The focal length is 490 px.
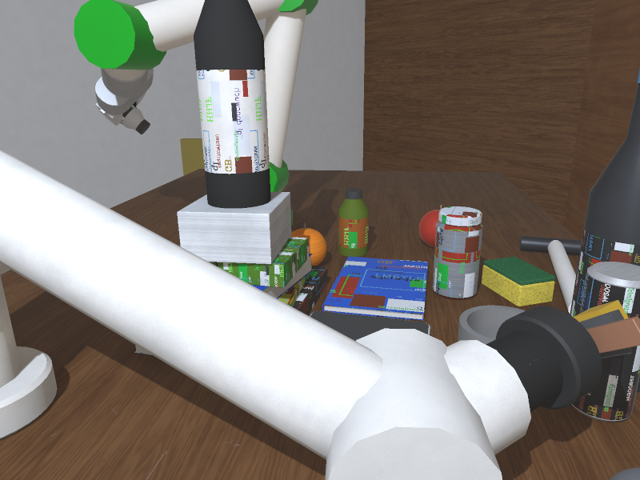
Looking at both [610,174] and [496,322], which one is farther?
[496,322]

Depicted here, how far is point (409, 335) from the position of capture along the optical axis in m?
0.32

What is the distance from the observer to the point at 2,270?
1.416 feet

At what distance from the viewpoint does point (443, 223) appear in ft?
2.15

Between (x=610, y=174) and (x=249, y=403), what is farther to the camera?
(x=610, y=174)

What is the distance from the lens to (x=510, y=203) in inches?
47.28

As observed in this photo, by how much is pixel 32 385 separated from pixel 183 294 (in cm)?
24.5

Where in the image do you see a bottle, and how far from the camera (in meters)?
(353, 224), 0.830 meters

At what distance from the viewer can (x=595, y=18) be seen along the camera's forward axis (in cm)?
143.4

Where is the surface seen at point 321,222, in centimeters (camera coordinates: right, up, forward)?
(0.3, 3.9, 106.3)

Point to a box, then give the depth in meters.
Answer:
(236,230), 0.544 meters

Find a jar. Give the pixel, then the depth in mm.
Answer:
[457,252], 648 mm

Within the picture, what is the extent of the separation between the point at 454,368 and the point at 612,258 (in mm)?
239

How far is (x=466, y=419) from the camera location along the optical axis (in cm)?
25.1

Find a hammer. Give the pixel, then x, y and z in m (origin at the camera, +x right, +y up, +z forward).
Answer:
[557,259], at (0.368, -0.030, 0.758)

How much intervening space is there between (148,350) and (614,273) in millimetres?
369

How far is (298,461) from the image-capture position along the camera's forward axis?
0.39 metres

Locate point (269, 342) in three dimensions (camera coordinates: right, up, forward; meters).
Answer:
(-0.029, -0.059, 0.283)

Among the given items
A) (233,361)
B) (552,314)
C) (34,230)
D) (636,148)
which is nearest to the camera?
(233,361)

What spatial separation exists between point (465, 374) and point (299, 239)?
373 millimetres

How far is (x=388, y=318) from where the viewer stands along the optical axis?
1.988ft
